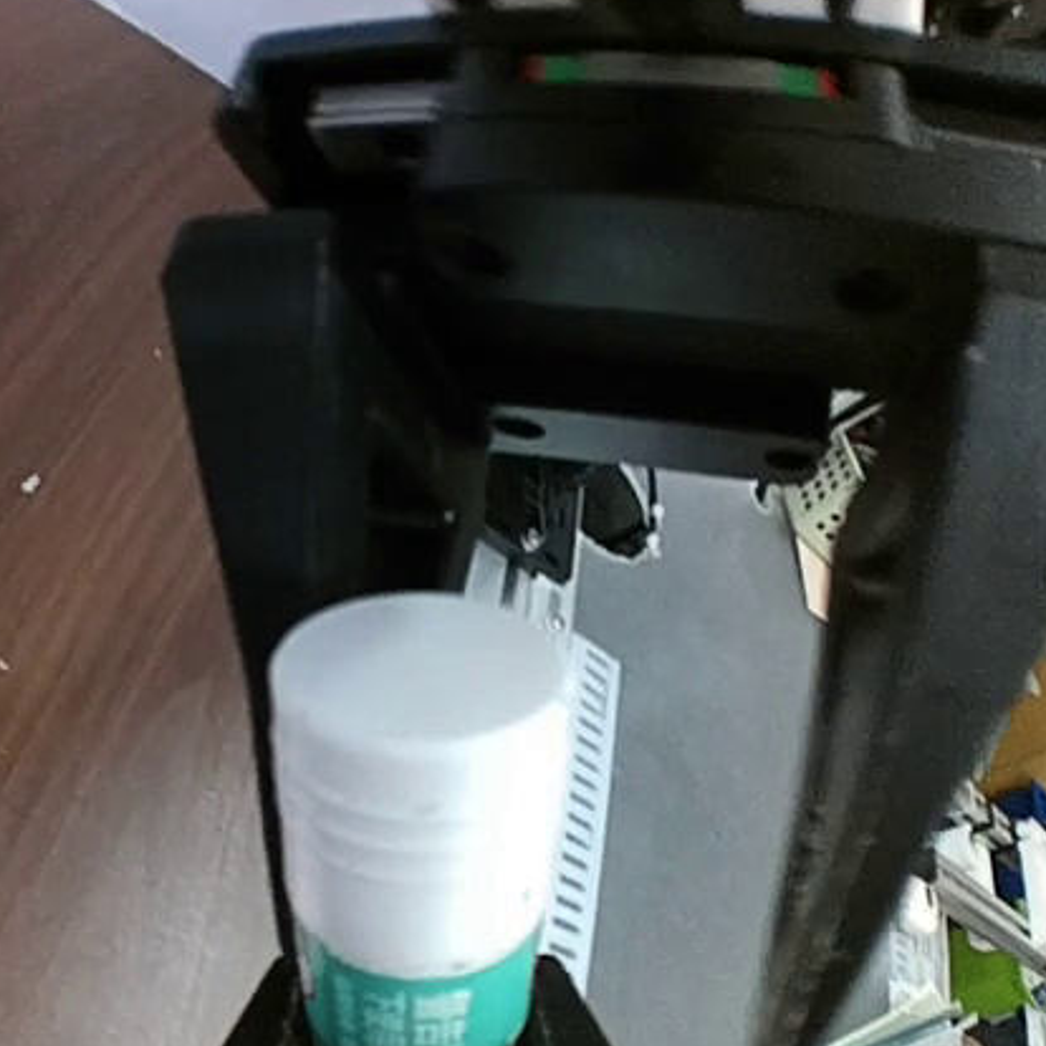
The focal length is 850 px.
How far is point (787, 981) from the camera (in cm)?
7.5
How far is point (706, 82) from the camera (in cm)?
6.7
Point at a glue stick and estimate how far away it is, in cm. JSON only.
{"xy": [420, 716], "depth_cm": 5.5}
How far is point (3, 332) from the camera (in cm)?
33.4
